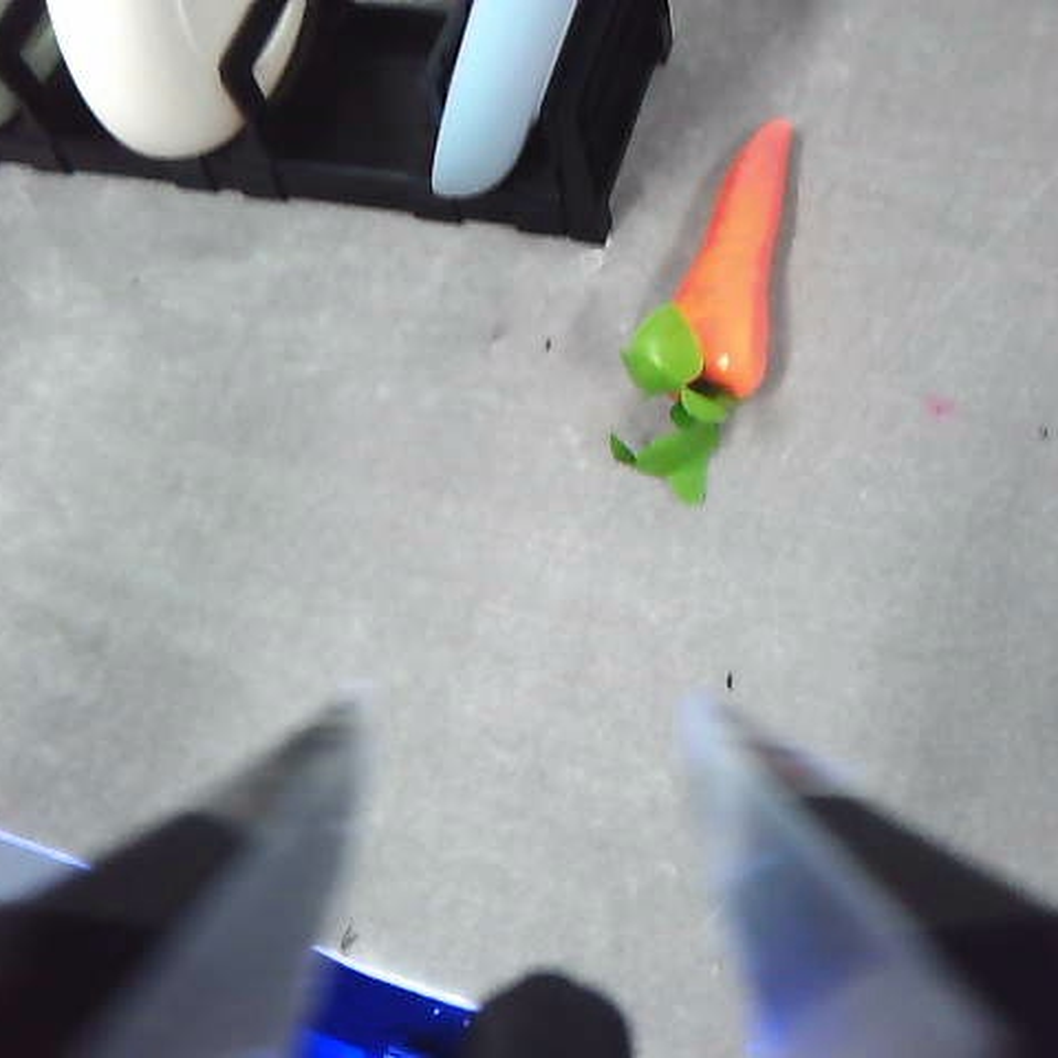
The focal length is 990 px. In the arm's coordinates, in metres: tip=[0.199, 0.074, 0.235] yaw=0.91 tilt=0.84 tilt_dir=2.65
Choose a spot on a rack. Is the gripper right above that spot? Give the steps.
Rack: pixel (333, 137)
Where the gripper would land: (645, 898)
Offset right in the picture ≈ -0.133 m
Offset up in the picture ≈ 0.342 m
Picture right, in the arm's axes = (cos(yaw), sin(yaw)) = (cos(0.91), sin(0.91)) = (0.614, 0.790)
Picture up, in the arm's axes = (-sin(yaw), cos(yaw)) = (-0.790, 0.614)
Move = offset right × picture right + offset up × picture up = -0.133 × (0.614, 0.790) + 0.342 × (-0.790, 0.614) = (-0.352, 0.105) m
Goal = tip + move = (0.199, 0.074) + (-0.352, 0.105) = (-0.153, 0.179) m
Length of the move = √((-0.352)² + 0.105²) = 0.367 m
Lined up (within 0.02 m)? 0.367 ≥ 0.02, so no
